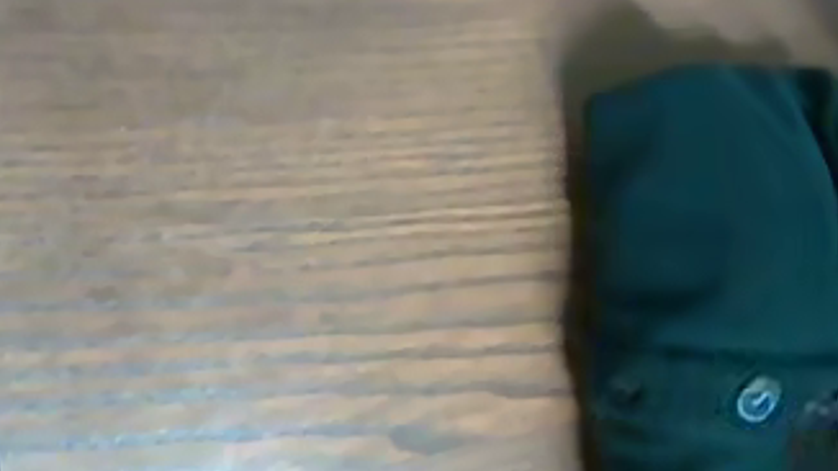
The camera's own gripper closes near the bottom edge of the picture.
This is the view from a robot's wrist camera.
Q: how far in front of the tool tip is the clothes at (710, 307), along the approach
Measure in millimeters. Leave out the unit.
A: 181
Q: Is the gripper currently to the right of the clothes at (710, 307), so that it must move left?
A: No
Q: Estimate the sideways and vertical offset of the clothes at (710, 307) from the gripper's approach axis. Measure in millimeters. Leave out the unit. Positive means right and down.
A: 118, 115
